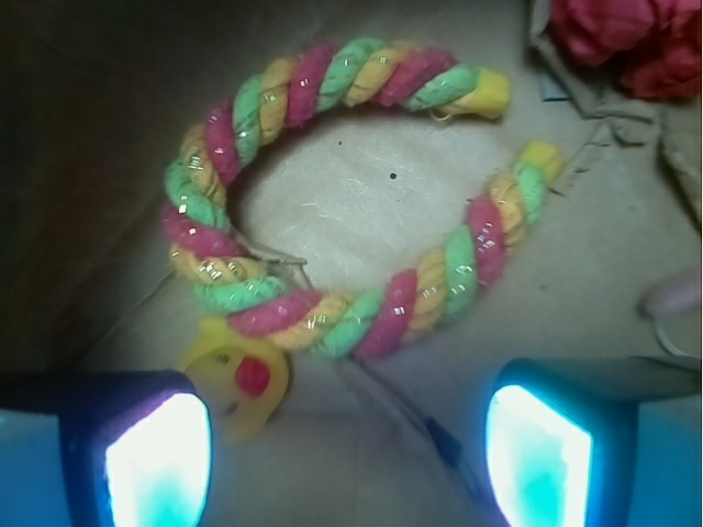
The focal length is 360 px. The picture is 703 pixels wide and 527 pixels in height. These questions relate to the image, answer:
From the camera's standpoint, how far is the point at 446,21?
0.358ft

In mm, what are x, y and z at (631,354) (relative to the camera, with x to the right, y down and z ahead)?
(87, 25, 99)

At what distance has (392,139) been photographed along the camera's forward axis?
11.2cm

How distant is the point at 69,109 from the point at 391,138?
0.09 metres

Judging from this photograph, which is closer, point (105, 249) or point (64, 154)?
point (64, 154)

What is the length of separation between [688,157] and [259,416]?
0.478 ft

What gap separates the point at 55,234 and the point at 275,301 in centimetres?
6.2

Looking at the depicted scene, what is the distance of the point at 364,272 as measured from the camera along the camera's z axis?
11.1 cm

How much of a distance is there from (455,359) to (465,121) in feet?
0.24

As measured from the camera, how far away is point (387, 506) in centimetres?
10.4

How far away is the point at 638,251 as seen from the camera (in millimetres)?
100

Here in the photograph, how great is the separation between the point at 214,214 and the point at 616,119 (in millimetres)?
120

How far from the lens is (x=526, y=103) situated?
10.6 centimetres

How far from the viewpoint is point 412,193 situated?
11.0cm

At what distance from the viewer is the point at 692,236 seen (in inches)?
3.83

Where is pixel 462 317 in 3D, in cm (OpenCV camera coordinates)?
(3.8, 1.5, 10.7)

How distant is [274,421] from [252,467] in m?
0.02

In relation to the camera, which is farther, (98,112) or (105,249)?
(105,249)

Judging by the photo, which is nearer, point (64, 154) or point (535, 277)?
point (64, 154)

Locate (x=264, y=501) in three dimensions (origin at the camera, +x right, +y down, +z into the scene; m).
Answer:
(-0.022, 0.073, 0.110)

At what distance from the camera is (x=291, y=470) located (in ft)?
0.36
